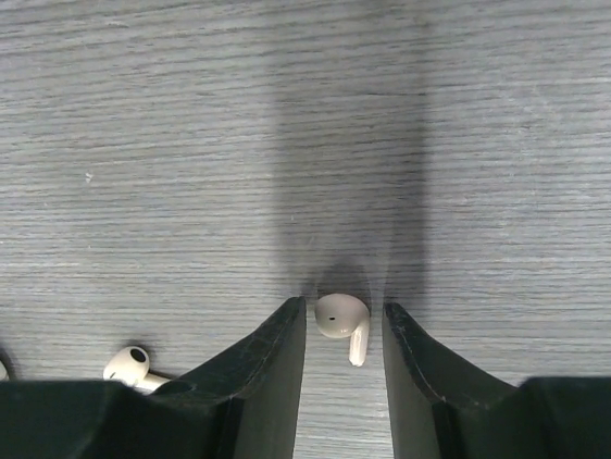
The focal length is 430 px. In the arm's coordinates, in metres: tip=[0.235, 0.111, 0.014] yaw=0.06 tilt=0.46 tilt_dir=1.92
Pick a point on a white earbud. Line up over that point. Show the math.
White earbud: at (341, 314)
Spot straight below the gripper: (341, 311)
Gap right in the picture ~ 0.001 m
Gap up in the picture ~ 0.001 m
Picture right, in the arm's axes = (cos(yaw), sin(yaw)) = (cos(0.06), sin(0.06)) = (0.998, 0.060)
Picture up, in the arm's axes = (-sin(yaw), cos(yaw)) = (-0.060, 0.998)
Move = gap right * picture right + gap up * picture up = 0.001 * (0.998, 0.060) + 0.001 * (-0.060, 0.998) = (0.001, 0.001) m
New position = tip + move = (0.235, 0.111) + (0.001, 0.001) = (0.236, 0.112) m
Length of the move = sqrt(0.001**2 + 0.001**2) = 0.001 m
Lined up to begin with (within 0.02 m)? 0.001 < 0.02, so yes
